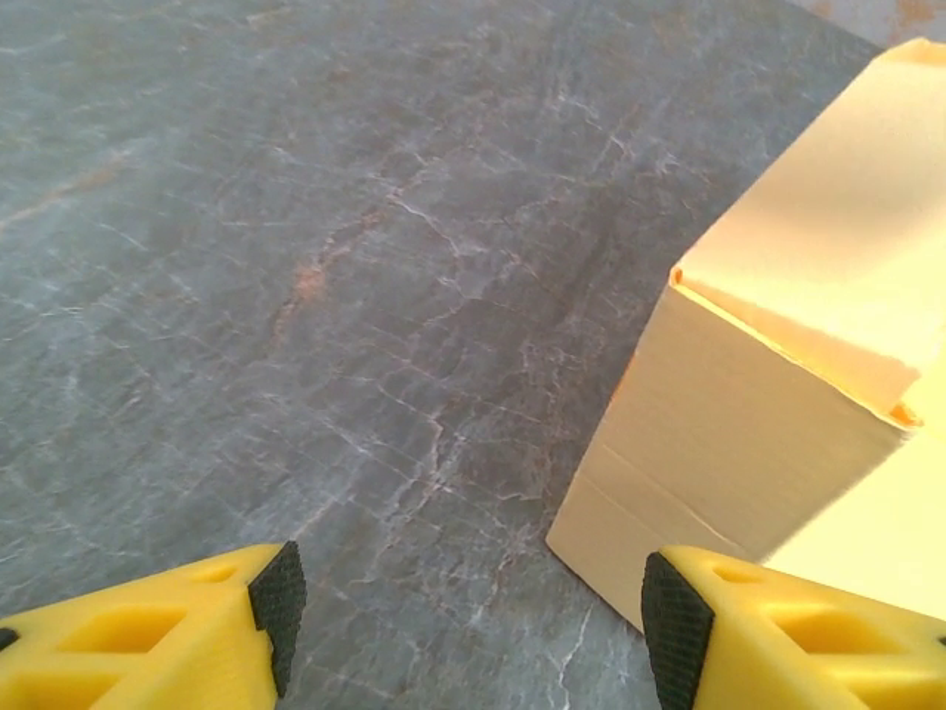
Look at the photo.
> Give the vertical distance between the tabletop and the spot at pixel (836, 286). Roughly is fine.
11cm
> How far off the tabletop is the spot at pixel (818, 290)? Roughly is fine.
11cm
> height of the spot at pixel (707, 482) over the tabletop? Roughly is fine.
7cm
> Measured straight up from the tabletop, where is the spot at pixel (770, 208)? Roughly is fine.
10cm
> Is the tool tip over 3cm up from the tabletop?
yes
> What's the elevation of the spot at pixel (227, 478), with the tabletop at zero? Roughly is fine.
0cm
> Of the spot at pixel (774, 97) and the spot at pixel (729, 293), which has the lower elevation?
the spot at pixel (774, 97)
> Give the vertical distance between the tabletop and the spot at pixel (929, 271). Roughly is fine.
11cm
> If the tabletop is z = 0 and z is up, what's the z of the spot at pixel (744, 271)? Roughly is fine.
10cm
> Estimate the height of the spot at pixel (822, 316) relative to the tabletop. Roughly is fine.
11cm
